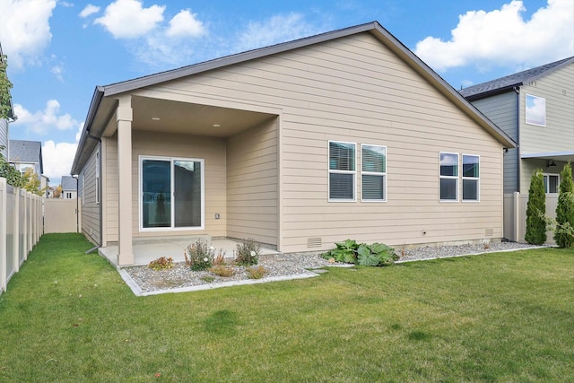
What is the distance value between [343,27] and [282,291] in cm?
609

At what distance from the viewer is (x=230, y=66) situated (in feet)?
24.6

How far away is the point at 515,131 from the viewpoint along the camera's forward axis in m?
13.1

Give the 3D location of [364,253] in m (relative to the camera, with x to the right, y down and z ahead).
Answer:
(1.44, 1.15, 7.49)

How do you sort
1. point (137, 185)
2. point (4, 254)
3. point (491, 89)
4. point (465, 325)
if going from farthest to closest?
point (491, 89) → point (137, 185) → point (4, 254) → point (465, 325)

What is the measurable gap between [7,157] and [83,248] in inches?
342

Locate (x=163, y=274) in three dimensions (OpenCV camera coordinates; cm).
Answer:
(-185, 124, 605)

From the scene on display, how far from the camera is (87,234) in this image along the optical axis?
13852 millimetres

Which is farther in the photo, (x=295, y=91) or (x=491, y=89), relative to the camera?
(x=491, y=89)

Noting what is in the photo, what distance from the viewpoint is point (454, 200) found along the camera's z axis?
34.3ft

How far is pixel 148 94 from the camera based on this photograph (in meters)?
6.77

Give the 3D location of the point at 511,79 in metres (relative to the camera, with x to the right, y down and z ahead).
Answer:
(7.83, -3.91, 14.04)

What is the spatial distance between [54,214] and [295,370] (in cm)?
1723

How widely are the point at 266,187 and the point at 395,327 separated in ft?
16.4

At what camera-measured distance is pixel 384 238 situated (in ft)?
30.5

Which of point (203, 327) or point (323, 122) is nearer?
point (203, 327)

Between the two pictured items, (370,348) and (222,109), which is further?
(222,109)

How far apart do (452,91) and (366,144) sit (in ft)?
9.65

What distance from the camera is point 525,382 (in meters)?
2.71

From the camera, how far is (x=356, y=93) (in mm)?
8992

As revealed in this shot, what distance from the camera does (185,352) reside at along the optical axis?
322 cm

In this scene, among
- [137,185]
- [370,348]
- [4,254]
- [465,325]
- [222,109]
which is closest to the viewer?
[370,348]

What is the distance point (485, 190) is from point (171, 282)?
9043 millimetres
